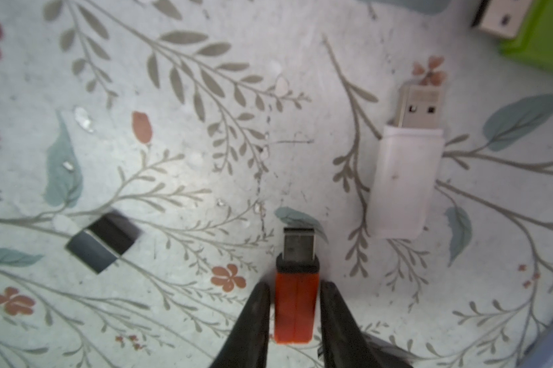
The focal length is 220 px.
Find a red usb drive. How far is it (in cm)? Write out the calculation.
Location: (294, 304)
Edge pixels: (275, 285), (318, 286)
Size in the image = sqrt((318 - 275)^2 + (286 - 285)^2) = 43 px
Actual size: about 1.8 cm
Depth = focal length * actual size / size in the image = 220 * 1.8 / 43 = 9.2 cm
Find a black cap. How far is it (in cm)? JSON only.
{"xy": [102, 247], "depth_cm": 7.8}
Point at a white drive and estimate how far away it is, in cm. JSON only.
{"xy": [405, 181], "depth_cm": 7.4}
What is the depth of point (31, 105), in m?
0.07
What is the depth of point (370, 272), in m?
0.10
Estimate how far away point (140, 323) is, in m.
0.10
